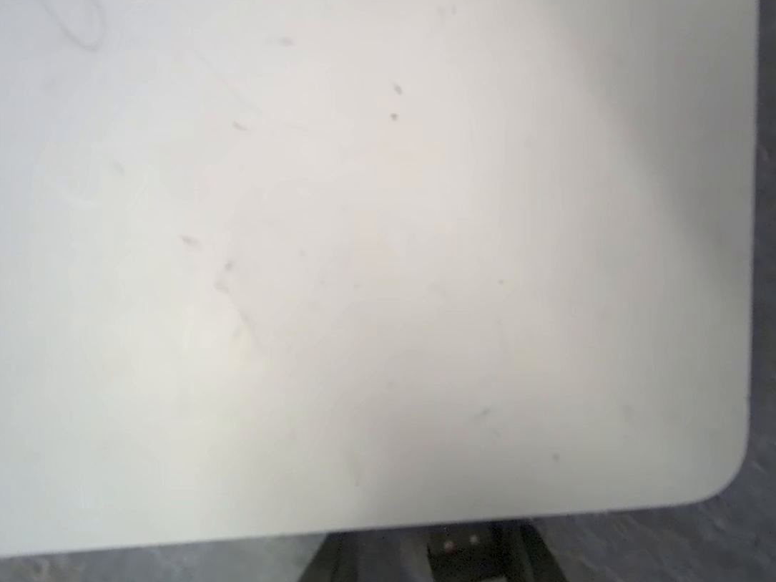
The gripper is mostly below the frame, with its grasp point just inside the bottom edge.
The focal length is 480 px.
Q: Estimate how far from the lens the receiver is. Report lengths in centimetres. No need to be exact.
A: 9 cm
